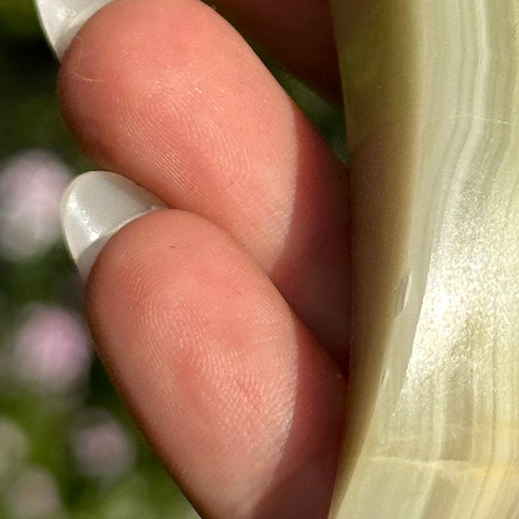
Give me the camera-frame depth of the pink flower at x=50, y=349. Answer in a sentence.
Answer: Relative to the camera, the pink flower at x=50, y=349 sits at a depth of 1097 mm.
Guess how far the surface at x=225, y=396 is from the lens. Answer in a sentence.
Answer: From the viewpoint of this photo, the surface at x=225, y=396 is 618 mm away.
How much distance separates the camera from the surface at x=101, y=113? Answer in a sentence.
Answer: The image puts the surface at x=101, y=113 at a depth of 666 mm.
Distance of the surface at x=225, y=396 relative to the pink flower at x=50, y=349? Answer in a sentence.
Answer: The 3D distance between the pink flower at x=50, y=349 and the surface at x=225, y=396 comes to 511 mm.
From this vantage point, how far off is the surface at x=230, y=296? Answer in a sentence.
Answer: In camera coordinates, the surface at x=230, y=296 has a depth of 630 mm.
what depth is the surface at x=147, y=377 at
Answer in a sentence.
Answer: Relative to the camera, the surface at x=147, y=377 sits at a depth of 623 mm.
